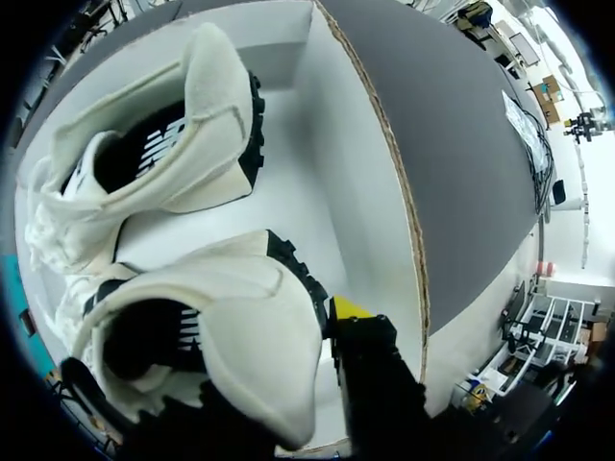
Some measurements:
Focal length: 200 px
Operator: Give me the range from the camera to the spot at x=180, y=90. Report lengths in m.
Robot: 0.093 m.
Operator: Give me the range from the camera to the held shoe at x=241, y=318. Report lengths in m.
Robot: 0.065 m.
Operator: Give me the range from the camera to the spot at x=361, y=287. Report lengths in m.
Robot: 0.152 m.
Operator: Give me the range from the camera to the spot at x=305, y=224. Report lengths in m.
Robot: 0.168 m.
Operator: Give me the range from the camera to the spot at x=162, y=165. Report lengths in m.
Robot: 0.073 m.
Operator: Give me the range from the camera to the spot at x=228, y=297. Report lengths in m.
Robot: 0.068 m.
